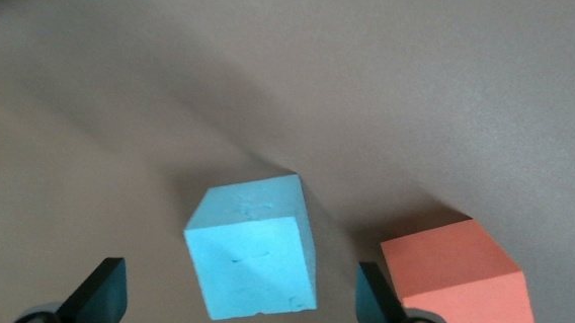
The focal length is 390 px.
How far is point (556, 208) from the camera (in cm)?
24.7
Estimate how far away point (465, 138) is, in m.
0.241
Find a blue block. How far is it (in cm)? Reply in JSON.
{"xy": [248, 237], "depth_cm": 20.8}
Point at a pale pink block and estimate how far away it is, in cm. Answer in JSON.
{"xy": [450, 270], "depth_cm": 21.5}
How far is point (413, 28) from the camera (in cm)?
22.9
